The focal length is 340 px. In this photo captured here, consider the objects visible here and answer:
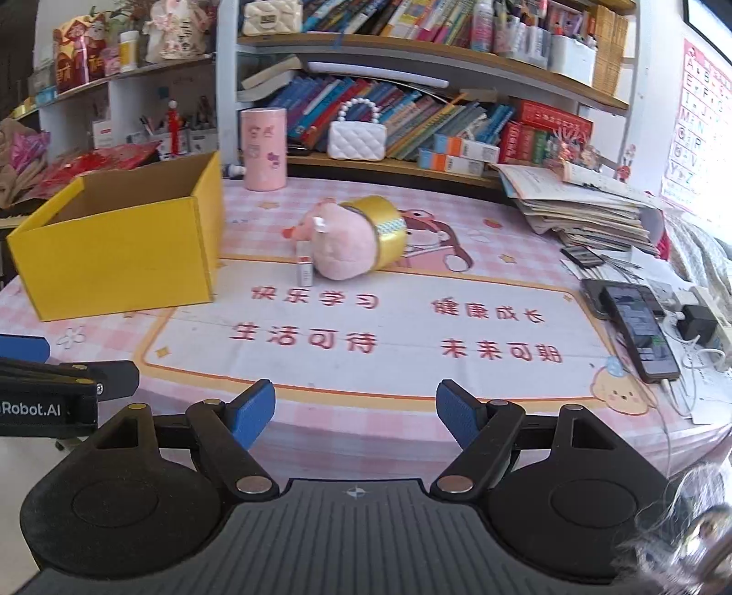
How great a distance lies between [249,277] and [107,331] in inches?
6.93

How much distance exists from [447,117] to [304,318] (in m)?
0.618

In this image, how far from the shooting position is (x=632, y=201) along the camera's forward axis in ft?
1.498

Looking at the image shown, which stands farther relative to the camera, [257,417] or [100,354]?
[100,354]

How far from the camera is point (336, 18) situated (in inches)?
21.68

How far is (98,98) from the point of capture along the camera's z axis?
83.2 centimetres

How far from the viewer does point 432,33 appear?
0.563 metres

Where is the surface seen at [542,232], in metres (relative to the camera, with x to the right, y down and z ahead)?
(0.350, -0.134, 0.559)

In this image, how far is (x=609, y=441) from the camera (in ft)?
0.199

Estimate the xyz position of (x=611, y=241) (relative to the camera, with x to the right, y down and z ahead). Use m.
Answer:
(0.492, -0.120, 0.510)

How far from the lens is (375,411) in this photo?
0.253m

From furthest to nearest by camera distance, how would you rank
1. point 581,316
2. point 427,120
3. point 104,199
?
point 427,120, point 104,199, point 581,316

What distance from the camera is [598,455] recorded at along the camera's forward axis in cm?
5.6

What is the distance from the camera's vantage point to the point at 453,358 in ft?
0.994

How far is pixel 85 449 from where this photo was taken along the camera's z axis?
55 mm

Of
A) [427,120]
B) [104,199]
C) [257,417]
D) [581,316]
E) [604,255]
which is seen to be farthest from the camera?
[427,120]

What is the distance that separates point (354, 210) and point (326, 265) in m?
0.070

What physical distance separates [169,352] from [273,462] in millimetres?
137

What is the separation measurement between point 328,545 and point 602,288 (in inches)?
20.11

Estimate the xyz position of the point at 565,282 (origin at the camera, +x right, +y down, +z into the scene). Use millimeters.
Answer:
(313, -33, 437)

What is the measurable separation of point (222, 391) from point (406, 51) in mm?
742

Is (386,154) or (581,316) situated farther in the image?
(386,154)

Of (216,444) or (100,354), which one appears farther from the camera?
(100,354)
